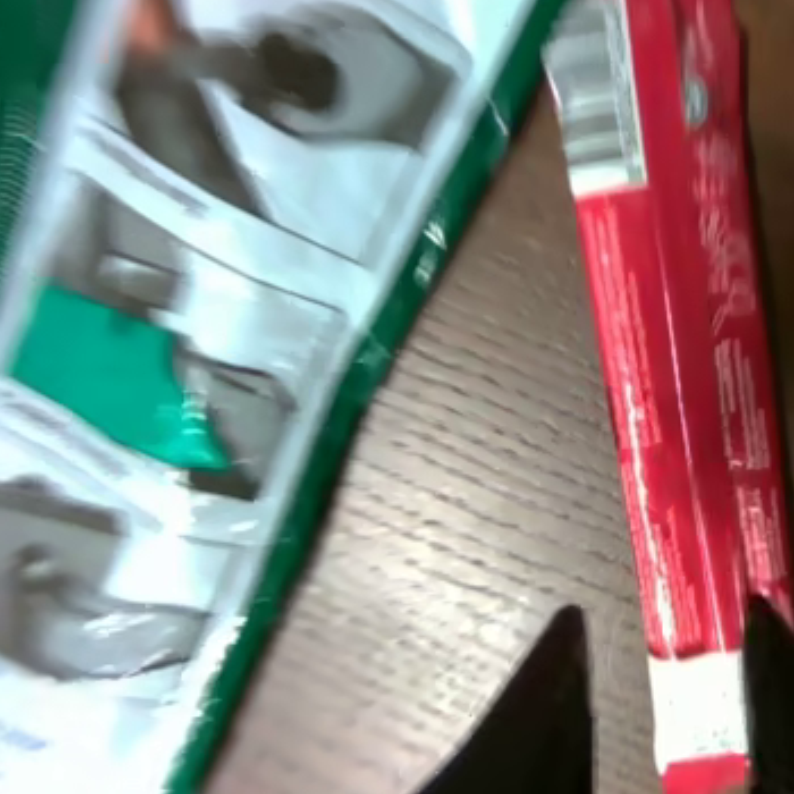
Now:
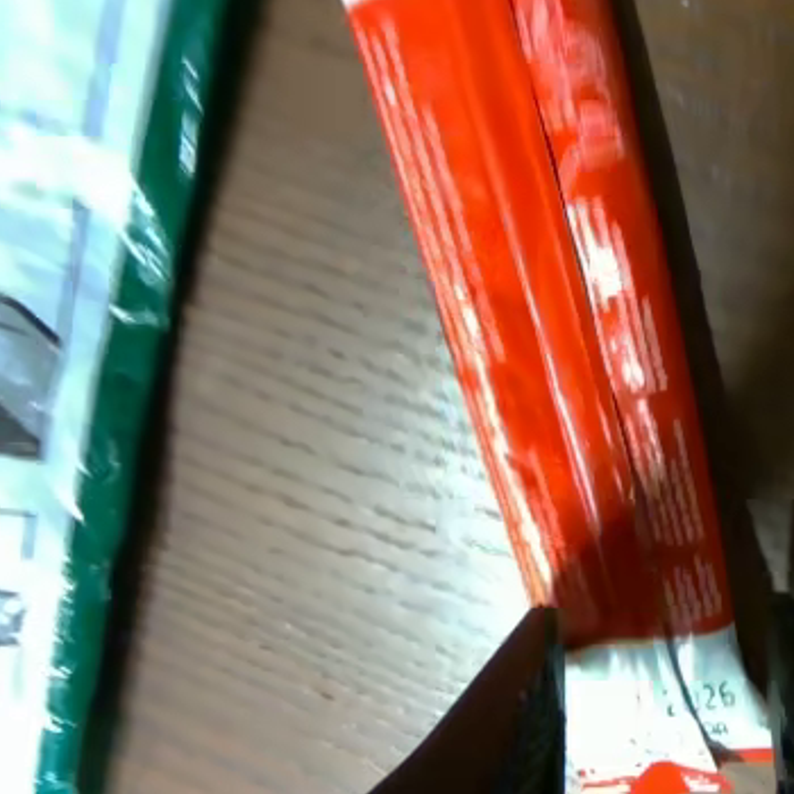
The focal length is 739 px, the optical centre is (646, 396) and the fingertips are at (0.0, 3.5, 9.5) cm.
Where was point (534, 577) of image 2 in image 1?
[657, 603]
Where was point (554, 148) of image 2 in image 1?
[712, 303]
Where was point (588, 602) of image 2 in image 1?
[696, 622]
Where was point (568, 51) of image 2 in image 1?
[728, 245]
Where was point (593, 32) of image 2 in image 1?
[744, 235]
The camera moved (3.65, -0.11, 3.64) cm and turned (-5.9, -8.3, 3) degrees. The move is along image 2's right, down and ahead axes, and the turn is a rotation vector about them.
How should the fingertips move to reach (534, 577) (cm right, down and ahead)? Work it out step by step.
Match in image 1: (657, 603)
Lens distortion: small
Corrected for the turn = (657, 603) rotated by (5.9, 8.3, -3) degrees = (772, 521)
Shift in x = 772 - 534 = 238 px
Pixels from centre = 772 - 646 = 126 px
Depth = (focal length · move right - pixels from centre · move ahead) / shift = (739 · 3.65 - 126 · 3.64) / 238 = (2697.35 - 458.64) / 238 = 2238.71 / 238 = 9.4 cm
Right of the camera = (x - centre x) · depth / focal length = (534 - 646) · 9.4 / 739 = -1.4 cm
Down from the camera = (y - centre y) · depth / focal length = (577 - 396) · 9.4 / 739 = 2.3 cm
From the fingertips = (right, down, depth) - fingertips = (-1.4, 2.3, 9.4) - (0.0, 3.5, 9.5) = (-1.4, -1.2, -0.1) cm
If I closed now, would that point be between the fingertips? maybe
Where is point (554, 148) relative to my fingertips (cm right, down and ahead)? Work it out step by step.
Match in image 1: (712, 303)
Lens distortion: small
Corrected for the turn = (712, 303) rotated by (5.9, 8.3, -3) degrees = (817, 215)
Shift in x = 817 - 554 = 263 px
Pixels from centre = 817 - 646 = 171 px
Depth = (focal length · move right - pixels from centre · move ahead) / shift = (739 · 3.65 - 171 · 3.64) / 263 = (2697.35 - 622.44) / 263 = 2074.91 / 263 = 7.9 cm
Right of the camera = (x - centre x) · depth / focal length = (554 - 646) · 7.9 / 739 = -1.0 cm
Down from the camera = (y - centre y) · depth / focal length = (148 - 396) · 7.9 / 739 = -2.7 cm
From the fingertips = (right, down, depth) - fingertips = (-1.0, -2.7, 7.9) - (0.0, 3.5, 9.5) = (-1.0, -6.2, -1.6) cm
If I closed now, would that point be between the fingertips? no
